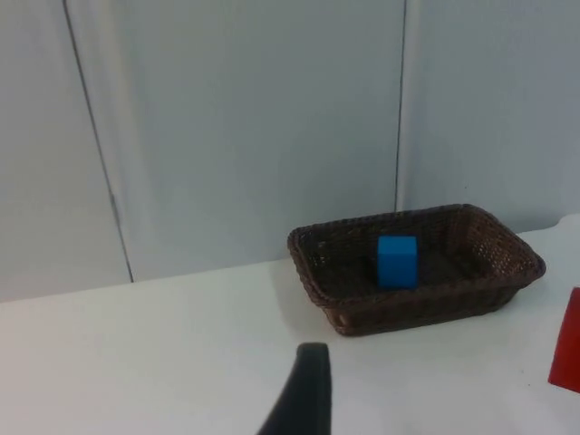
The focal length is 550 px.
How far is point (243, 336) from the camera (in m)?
0.687
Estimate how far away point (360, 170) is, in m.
0.788
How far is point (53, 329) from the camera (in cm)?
71.7
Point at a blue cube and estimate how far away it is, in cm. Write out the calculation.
Pixel: (398, 261)
Endpoints: (377, 262), (418, 262)
Size in pixels = 418 - 377 = 41 px
Physical size ≈ 5.1 cm
Depth = focal length × physical size / size in pixels = 550 × 5.1 / 41 = 68.4 cm
